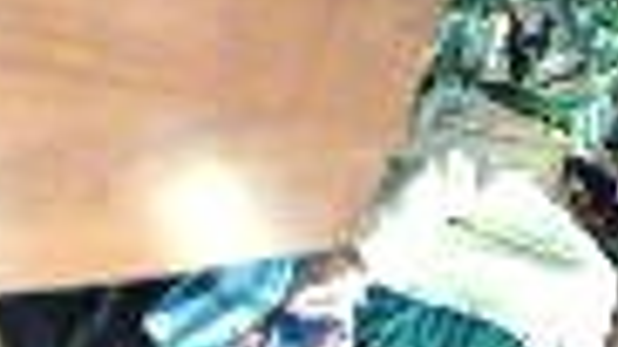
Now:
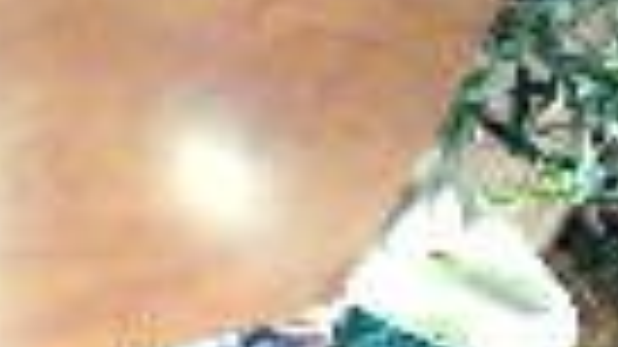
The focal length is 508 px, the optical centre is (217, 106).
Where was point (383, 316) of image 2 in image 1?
[409, 291]
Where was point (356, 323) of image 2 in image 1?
[380, 306]
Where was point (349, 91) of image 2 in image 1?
out of view
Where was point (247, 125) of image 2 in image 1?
out of view
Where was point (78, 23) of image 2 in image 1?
out of view
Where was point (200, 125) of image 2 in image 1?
out of view
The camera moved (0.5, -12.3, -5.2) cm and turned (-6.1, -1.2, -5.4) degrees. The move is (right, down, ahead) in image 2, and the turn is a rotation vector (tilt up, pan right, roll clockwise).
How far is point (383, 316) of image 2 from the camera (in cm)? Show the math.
Match in image 1: (409, 291)
Lens distortion: too large to triangulate
Depth by eye ≈ 82.4 cm
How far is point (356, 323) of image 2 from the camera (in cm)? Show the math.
Match in image 1: (380, 306)
Lens distortion: too large to triangulate
Depth by eye ≈ 85.8 cm
